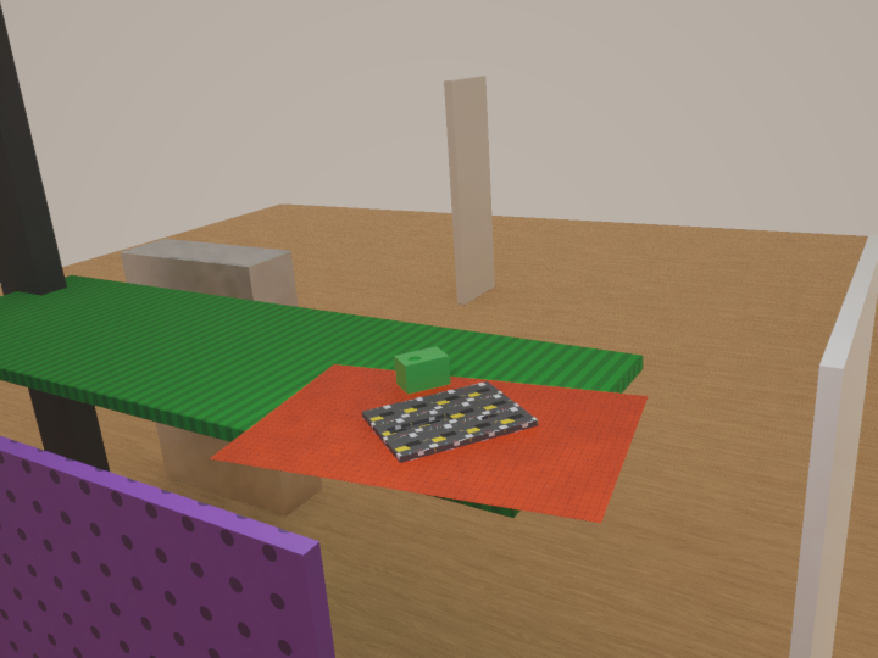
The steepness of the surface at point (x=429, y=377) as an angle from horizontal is 90°.
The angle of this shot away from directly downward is 70°.
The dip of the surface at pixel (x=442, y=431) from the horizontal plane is 0°.
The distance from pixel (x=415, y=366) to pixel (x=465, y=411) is 5 inches.
